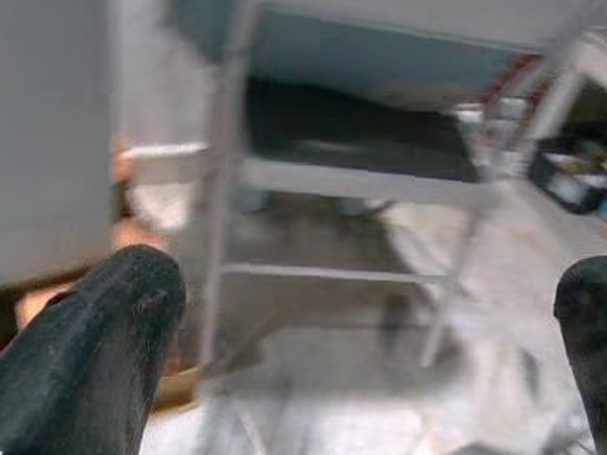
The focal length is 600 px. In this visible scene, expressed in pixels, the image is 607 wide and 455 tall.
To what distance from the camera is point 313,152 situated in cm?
82.5

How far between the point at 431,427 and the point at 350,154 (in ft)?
1.568

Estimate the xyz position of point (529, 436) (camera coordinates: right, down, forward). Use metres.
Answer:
(0.389, 0.359, 0.998)

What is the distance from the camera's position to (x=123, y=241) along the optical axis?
0.851 meters

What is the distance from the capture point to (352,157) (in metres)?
0.836

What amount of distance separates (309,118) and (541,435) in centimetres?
66.6

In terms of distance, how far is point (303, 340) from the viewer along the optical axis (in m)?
1.059

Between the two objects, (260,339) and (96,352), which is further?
(260,339)

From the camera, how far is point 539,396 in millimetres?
1066

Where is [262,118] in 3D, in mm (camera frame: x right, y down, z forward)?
(-57, -152, 848)

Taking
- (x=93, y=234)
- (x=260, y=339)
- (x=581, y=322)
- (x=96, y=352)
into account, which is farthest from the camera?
(x=260, y=339)

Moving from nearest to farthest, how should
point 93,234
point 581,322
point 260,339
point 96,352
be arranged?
point 96,352
point 581,322
point 93,234
point 260,339

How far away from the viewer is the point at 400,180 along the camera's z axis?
843 mm

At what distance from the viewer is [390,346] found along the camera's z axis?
1086 mm

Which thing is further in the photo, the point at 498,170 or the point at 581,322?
the point at 498,170

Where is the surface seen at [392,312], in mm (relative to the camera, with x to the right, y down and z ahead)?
(173, 165, 1152)

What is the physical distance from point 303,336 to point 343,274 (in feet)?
0.588

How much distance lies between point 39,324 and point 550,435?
109.5cm

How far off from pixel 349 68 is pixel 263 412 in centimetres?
53.9

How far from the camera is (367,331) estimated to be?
1.103 metres

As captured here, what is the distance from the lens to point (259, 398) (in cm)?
95.5

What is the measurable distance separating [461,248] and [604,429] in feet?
2.950
